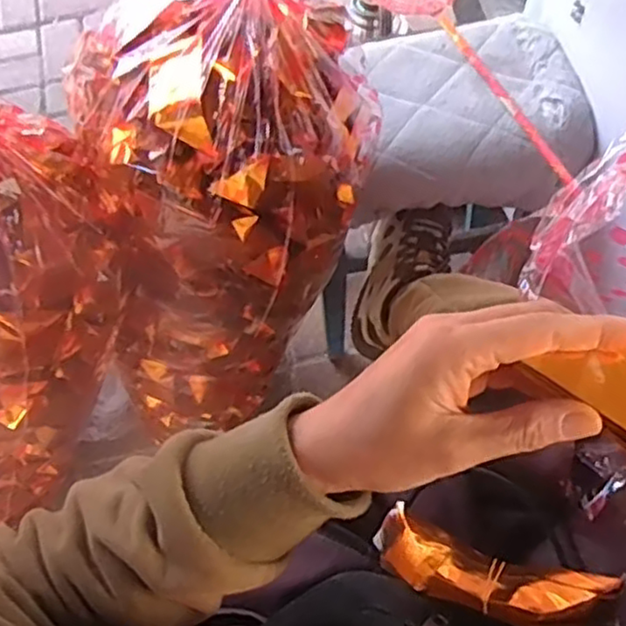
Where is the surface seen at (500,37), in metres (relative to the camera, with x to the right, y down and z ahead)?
(0.235, -0.344, 0.870)

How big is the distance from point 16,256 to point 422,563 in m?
0.422

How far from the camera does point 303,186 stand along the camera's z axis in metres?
0.581

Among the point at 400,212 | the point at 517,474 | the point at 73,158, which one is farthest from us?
the point at 400,212

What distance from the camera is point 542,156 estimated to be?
2.640 ft

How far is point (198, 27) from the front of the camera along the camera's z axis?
0.557 metres

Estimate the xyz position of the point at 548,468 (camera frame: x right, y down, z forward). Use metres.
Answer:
(0.166, 0.109, 0.468)

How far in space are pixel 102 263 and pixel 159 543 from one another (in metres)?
0.398

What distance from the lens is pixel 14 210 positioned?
1.928 ft

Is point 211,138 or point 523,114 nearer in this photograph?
point 211,138

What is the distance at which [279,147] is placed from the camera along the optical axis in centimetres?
54.8

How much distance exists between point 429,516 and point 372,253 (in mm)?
535

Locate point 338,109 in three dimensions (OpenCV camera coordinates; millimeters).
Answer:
(24, -183, 627)

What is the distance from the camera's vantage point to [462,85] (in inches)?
33.37

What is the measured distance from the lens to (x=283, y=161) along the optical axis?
55.3 cm

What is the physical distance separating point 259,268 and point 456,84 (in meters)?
0.374

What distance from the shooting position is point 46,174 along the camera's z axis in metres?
0.638

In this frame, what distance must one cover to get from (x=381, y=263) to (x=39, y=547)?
2.105ft

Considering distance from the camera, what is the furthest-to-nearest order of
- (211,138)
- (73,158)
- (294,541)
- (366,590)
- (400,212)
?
(400,212) → (73,158) → (211,138) → (366,590) → (294,541)

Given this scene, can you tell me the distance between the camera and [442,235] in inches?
35.72

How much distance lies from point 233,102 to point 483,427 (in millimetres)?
377

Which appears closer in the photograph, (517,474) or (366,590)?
(366,590)

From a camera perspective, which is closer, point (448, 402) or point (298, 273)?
point (448, 402)
